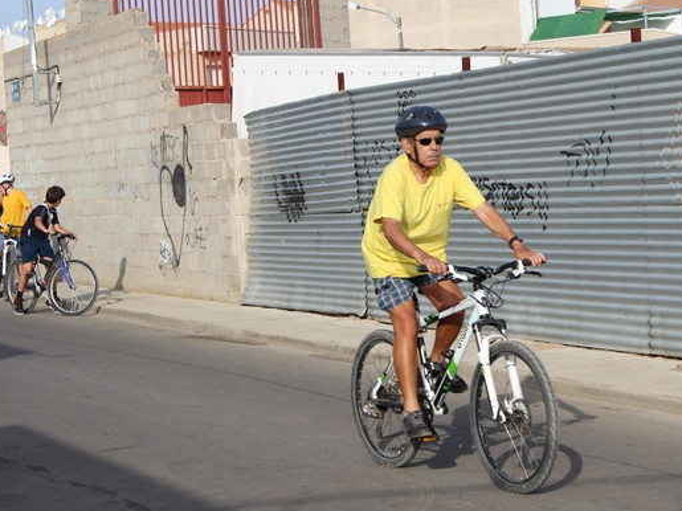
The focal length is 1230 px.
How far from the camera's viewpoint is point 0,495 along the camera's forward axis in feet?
23.0

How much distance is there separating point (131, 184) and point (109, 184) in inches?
37.3

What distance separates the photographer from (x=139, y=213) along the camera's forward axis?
1991 centimetres

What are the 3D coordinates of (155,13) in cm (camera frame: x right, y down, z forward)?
(-310, -404, 2057)

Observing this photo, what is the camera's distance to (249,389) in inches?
413

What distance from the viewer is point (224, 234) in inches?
687

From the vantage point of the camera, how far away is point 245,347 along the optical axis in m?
13.4

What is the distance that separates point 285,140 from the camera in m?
16.0

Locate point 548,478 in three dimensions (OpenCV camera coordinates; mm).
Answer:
(1100, 1180, 6541)

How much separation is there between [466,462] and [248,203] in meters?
10.2

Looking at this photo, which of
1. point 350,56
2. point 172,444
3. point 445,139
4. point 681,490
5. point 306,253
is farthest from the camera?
point 350,56

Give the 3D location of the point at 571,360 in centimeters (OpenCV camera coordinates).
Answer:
(198, 90, 1060)

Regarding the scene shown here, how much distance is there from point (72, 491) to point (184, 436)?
1.56m

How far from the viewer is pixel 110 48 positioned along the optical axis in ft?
65.5

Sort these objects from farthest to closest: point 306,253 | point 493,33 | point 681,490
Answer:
point 493,33 > point 306,253 > point 681,490

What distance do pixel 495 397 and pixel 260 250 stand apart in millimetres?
10590

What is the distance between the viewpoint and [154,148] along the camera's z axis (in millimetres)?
19189

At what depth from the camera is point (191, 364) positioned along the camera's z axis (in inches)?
482

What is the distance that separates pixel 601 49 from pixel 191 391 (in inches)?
182

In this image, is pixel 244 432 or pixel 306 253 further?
pixel 306 253

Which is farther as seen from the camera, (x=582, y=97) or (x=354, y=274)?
(x=354, y=274)

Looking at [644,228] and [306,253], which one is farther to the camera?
[306,253]

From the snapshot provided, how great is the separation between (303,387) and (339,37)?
14.0m
